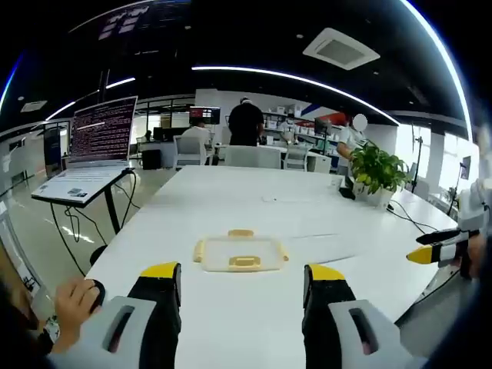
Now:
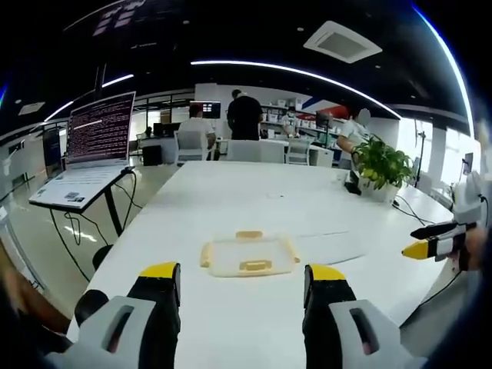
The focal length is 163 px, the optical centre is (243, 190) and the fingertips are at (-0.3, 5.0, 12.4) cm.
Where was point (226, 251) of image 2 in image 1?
[218, 248]
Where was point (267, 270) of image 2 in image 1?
[256, 266]
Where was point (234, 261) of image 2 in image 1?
[225, 258]
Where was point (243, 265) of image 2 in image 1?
[232, 260]
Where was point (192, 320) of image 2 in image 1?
[189, 315]
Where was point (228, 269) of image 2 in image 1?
[220, 265]
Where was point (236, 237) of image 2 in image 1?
[228, 235]
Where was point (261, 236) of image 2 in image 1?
[252, 235]
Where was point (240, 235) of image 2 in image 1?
[232, 233]
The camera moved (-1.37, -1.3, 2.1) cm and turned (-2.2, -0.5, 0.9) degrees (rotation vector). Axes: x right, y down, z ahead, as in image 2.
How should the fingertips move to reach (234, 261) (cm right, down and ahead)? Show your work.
Same point in image 1: (225, 258)
Lens distortion: too large to triangulate
Estimated depth ~ 31.2 cm
Right of the camera ~ -1.9 cm
Down from the camera ~ 14.5 cm
Offset = (right, down, depth) - fingertips = (-1.9, 14.5, 31.2) - (-0.3, 5.0, 12.4) = (-1.6, 9.5, 18.8) cm
Is that point where the fingertips would close? no
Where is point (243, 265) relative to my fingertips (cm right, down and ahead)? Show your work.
Same point in image 1: (232, 260)
Lens distortion: too large to triangulate
Estimated depth ~ 27.1 cm
Right of the camera ~ 0.0 cm
Down from the camera ~ 13.4 cm
Offset = (right, down, depth) - fingertips = (0.0, 13.4, 27.1) - (-0.3, 5.0, 12.4) = (0.3, 8.4, 14.7) cm
Is that point where the fingertips would close? no
